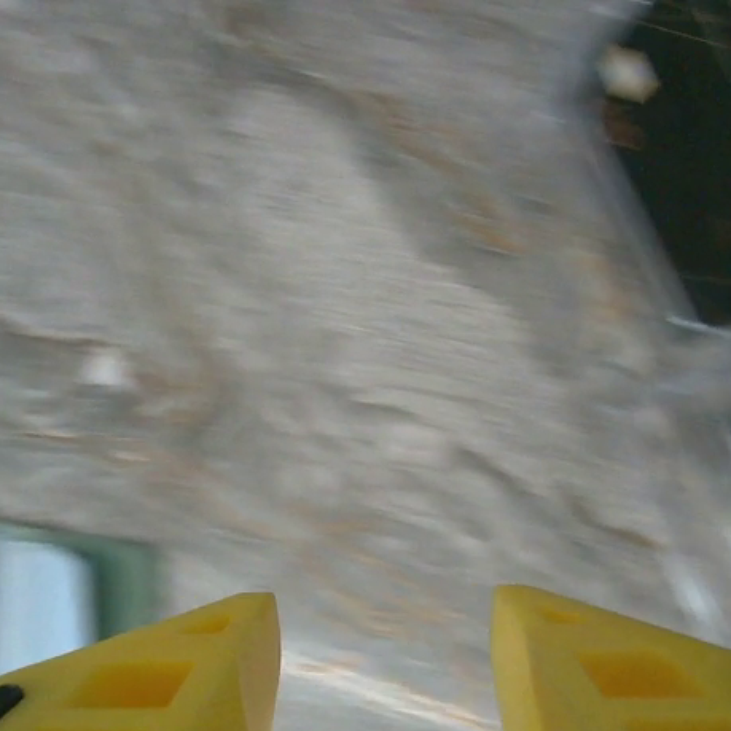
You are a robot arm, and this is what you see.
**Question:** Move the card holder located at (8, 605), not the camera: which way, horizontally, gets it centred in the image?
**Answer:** Right

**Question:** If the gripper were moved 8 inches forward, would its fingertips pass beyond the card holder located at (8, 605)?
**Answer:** Yes

